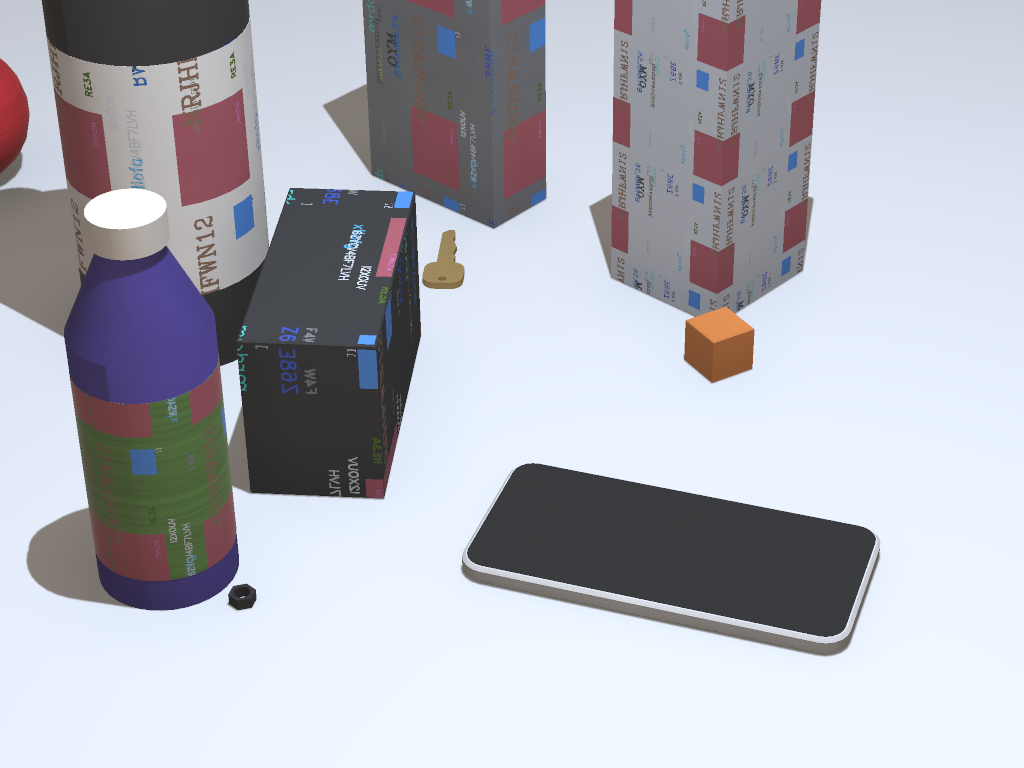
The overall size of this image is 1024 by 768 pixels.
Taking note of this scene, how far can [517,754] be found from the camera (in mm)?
837

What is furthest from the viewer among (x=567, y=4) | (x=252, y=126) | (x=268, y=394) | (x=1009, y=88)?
(x=567, y=4)

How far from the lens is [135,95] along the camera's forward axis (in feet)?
3.176

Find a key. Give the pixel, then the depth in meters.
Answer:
[444,266], 1.116 meters

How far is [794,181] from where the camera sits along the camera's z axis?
1077 mm

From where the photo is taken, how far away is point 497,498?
0.952 metres

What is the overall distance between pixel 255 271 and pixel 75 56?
135 millimetres

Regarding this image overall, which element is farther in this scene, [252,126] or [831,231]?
[831,231]

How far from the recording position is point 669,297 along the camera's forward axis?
1.088 metres

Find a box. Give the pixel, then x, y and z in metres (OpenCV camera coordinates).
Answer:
[331, 343], at (-0.073, -0.016, 0.925)

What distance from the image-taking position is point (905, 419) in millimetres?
1010

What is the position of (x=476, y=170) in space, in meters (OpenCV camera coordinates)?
(-0.018, -0.106, 1.142)

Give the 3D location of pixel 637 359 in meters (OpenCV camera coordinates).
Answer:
(0.058, -0.011, 1.052)

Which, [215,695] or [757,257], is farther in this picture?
[757,257]

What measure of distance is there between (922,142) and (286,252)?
40.2 cm

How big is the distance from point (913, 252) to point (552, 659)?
0.352m

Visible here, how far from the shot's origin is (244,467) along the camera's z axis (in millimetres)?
986

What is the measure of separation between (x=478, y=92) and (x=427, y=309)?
0.112m

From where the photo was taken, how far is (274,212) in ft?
3.837
